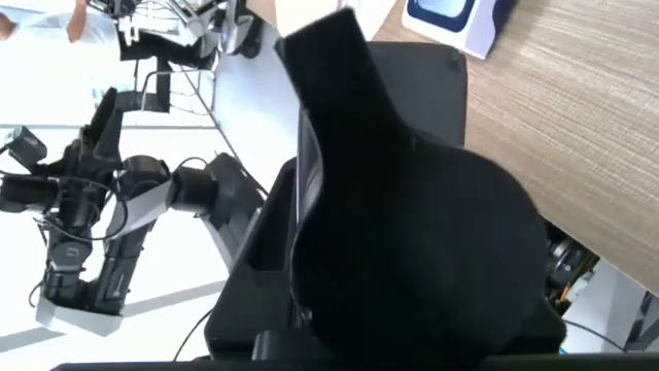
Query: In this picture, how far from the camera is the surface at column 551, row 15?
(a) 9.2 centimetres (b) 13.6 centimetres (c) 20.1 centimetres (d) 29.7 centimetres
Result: d
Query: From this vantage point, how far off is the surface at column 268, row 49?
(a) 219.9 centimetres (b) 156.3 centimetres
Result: a
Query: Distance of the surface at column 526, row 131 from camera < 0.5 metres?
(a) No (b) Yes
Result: b
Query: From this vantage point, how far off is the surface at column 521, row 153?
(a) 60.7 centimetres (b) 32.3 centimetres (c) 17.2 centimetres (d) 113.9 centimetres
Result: b
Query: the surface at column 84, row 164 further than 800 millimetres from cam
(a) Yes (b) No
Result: b
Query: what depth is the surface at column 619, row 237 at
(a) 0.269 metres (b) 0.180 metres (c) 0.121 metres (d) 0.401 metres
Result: a
